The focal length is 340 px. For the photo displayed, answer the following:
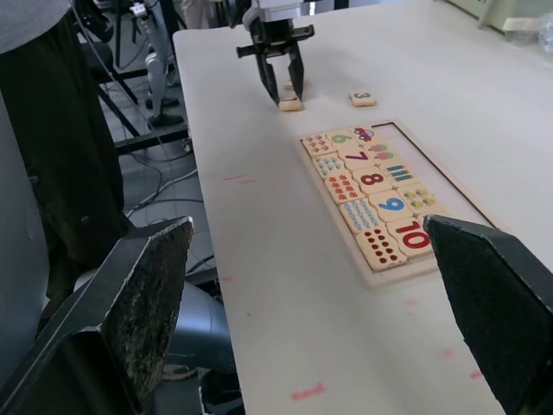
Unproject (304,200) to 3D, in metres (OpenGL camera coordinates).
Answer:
(0.027, 0.006, -0.315)

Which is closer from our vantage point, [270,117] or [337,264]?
[337,264]

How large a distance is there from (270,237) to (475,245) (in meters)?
0.217

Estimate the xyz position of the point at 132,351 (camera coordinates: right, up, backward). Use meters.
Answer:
(-0.027, -0.027, -0.063)

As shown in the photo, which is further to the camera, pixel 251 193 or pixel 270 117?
pixel 270 117

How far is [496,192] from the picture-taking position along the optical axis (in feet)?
0.985

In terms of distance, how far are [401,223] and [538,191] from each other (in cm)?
13.6

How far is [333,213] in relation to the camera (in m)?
0.297

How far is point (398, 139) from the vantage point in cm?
36.6

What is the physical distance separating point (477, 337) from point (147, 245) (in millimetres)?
78

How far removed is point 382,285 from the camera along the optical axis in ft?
0.804

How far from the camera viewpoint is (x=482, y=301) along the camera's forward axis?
0.245 ft

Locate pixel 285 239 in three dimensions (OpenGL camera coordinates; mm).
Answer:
(8, -27, -285)

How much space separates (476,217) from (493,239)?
0.240 meters

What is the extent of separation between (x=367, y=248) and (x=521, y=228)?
12.8cm

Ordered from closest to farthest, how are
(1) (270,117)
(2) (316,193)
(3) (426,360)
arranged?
(3) (426,360), (2) (316,193), (1) (270,117)

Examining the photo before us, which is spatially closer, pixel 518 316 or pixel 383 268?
pixel 518 316

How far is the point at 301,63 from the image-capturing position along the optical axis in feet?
1.439

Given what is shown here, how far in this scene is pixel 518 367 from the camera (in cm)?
6.5

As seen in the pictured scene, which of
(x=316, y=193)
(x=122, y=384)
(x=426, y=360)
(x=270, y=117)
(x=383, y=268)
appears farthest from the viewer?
(x=270, y=117)

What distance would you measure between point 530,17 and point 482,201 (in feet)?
1.370

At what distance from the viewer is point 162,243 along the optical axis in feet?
0.260

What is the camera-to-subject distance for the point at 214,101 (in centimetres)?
46.8
